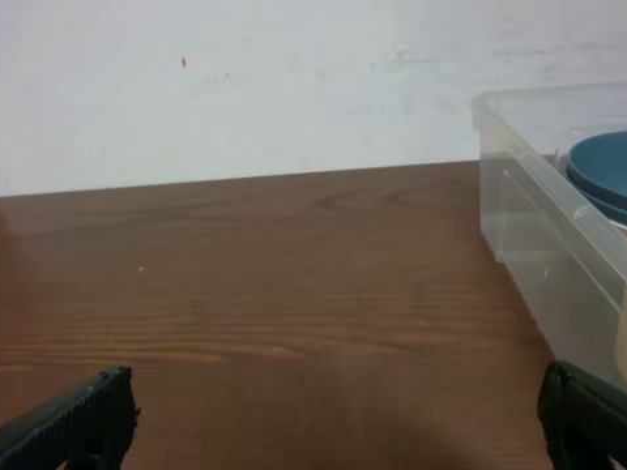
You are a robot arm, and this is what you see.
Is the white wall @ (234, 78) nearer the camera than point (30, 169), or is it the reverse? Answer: The white wall @ (234, 78)
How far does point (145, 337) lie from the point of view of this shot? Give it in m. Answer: 0.359 m
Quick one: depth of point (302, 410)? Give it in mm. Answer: 282 mm
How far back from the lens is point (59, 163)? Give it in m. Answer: 0.631 m
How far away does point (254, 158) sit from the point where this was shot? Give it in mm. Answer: 616 mm
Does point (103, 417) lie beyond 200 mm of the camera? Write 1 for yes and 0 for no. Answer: 0
